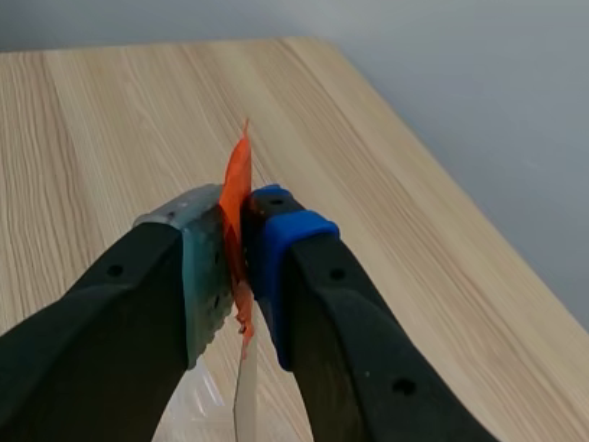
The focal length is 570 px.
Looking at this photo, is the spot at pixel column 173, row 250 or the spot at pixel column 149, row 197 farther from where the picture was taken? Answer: The spot at pixel column 149, row 197.
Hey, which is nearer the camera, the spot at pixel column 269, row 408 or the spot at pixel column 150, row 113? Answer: The spot at pixel column 269, row 408.
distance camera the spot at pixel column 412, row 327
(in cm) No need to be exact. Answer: About 50 cm.
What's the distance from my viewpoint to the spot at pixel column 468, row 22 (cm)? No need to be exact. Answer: About 76 cm.
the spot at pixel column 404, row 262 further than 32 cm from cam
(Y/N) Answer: Y.
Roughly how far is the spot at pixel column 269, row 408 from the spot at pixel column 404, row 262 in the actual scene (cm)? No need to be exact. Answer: About 21 cm.
